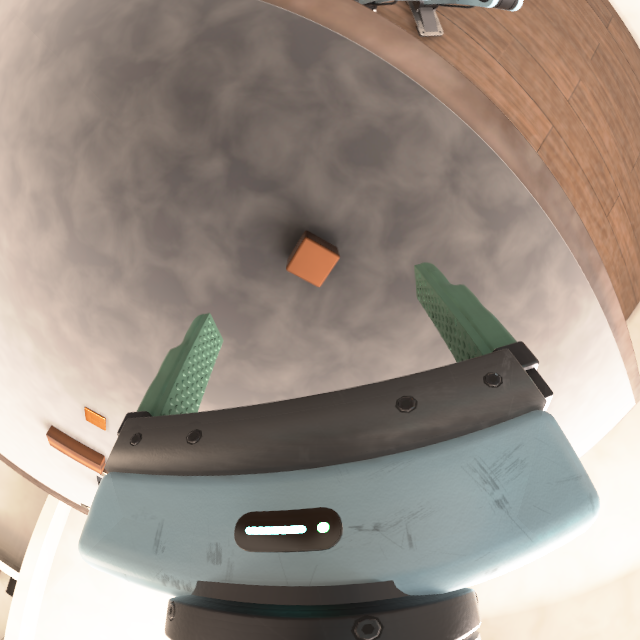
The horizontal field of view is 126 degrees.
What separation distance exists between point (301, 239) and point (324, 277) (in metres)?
0.033

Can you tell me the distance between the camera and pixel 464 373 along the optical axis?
60 millimetres

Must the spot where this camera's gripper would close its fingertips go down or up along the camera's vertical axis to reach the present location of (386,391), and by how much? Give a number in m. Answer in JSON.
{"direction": "down", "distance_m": 0.024}

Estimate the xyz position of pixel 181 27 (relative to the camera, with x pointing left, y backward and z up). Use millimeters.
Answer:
(103, -119, 217)

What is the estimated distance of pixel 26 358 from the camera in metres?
0.279

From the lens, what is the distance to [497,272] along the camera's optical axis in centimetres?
23.7

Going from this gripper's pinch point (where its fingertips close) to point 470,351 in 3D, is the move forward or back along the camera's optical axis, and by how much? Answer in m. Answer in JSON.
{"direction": "back", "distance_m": 0.063}

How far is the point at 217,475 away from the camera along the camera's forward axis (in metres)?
0.054

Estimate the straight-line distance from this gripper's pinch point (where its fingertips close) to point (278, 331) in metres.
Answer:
0.119

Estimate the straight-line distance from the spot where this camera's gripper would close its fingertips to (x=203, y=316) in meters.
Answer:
0.060

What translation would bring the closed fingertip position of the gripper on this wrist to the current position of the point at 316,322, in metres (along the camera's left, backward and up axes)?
(-0.001, -0.108, -0.010)

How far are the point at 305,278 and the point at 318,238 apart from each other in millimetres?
32

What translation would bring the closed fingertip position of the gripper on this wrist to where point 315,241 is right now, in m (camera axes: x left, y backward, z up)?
(-0.001, -0.048, 0.047)

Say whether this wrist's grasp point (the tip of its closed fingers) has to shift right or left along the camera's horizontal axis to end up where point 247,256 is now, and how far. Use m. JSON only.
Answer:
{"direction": "left", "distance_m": 0.054}

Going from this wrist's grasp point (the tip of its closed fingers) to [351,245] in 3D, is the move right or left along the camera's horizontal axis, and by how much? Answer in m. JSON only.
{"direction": "right", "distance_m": 0.029}

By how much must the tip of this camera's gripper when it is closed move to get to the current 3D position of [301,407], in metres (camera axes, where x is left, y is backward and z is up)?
(0.000, 0.088, -0.028)

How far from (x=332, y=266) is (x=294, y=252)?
0.029 m

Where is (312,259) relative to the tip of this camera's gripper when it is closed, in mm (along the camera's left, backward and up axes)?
(1, -53, 35)

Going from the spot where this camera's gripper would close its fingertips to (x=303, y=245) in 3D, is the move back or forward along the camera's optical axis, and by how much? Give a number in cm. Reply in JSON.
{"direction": "forward", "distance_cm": 4.8}

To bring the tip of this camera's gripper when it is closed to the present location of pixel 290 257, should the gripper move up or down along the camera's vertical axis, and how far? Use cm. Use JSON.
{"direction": "up", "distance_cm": 3.9}
